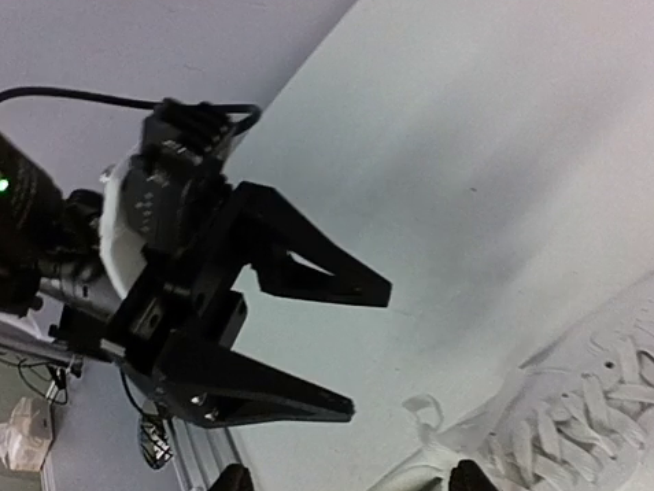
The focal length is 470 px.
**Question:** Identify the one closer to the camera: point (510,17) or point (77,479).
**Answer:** Point (510,17).

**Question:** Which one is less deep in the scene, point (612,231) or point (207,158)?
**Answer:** Point (207,158).

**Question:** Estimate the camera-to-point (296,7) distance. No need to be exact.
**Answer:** 55 cm.

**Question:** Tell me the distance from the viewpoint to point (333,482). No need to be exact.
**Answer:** 35 cm.

